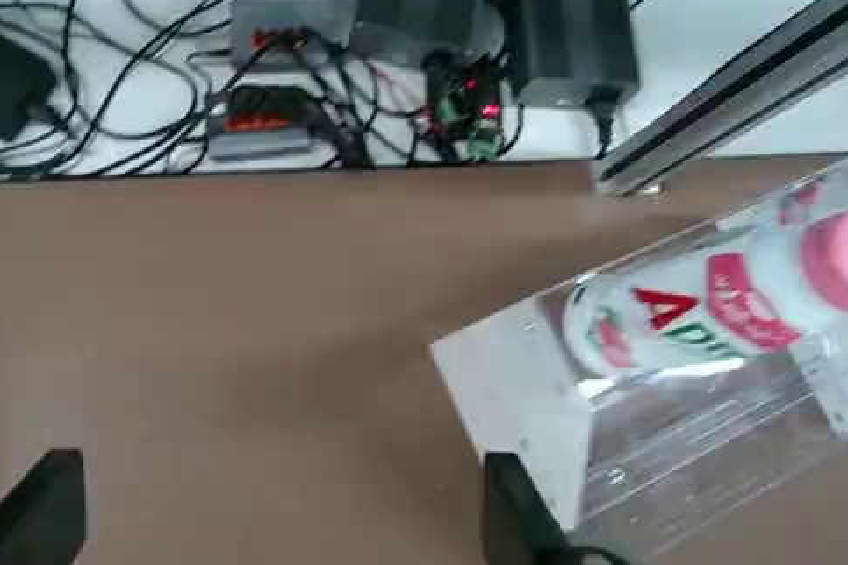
Q: Should a person facing the camera turn left to look at the pink cap located at column 841, row 248?
A: yes
Q: To line up the gripper with the pink cap located at column 841, row 248, which way, right or left, should the gripper be moved in the camera's view?
A: right
Q: To back away from the bottle located at column 755, row 288, should the gripper move toward the left or right side of the image?
A: left
